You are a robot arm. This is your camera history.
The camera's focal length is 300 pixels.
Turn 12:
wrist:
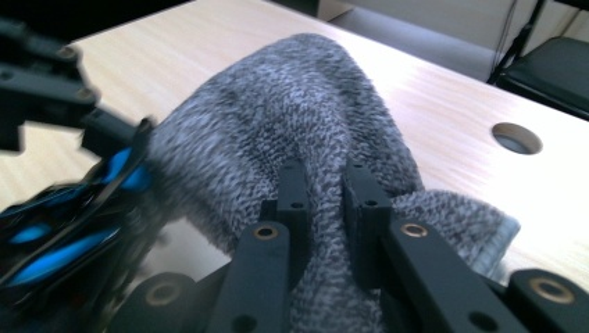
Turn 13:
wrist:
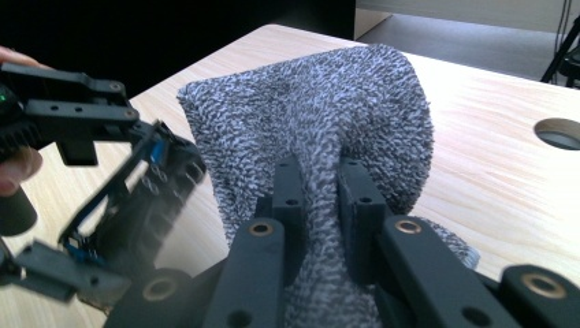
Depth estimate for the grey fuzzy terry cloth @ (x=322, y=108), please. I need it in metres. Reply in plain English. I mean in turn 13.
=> The depth of the grey fuzzy terry cloth @ (x=322, y=108) is 0.100m.
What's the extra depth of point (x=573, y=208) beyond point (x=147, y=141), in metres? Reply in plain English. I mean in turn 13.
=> From the camera, point (x=573, y=208) is more distant than point (x=147, y=141) by 0.099m.
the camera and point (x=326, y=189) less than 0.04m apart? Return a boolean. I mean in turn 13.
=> False
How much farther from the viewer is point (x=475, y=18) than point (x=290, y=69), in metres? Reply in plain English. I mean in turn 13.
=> With point (x=290, y=69) set to zero depth, point (x=475, y=18) sits at 1.187m.
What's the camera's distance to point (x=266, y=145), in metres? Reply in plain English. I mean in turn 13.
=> Point (x=266, y=145) lies at roughly 0.110m from the camera.
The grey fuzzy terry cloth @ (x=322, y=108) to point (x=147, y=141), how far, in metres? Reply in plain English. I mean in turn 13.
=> Taking depth into account, the grey fuzzy terry cloth @ (x=322, y=108) and point (x=147, y=141) are 0.092m apart.
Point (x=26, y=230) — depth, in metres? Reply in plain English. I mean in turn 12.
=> The camera sees point (x=26, y=230) at a depth of 0.100m.
